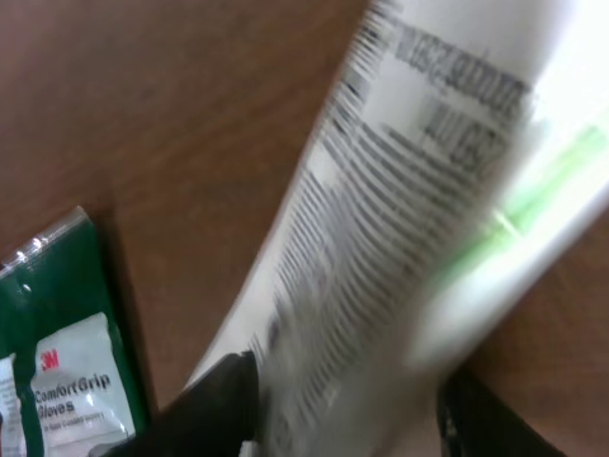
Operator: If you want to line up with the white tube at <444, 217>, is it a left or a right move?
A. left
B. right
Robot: B. right
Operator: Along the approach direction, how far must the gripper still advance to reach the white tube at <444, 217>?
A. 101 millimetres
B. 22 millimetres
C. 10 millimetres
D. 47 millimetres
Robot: C. 10 millimetres
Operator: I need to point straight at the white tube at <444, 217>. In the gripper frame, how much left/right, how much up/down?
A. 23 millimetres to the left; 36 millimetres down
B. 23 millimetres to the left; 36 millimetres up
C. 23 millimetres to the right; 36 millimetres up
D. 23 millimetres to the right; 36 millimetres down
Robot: C. 23 millimetres to the right; 36 millimetres up
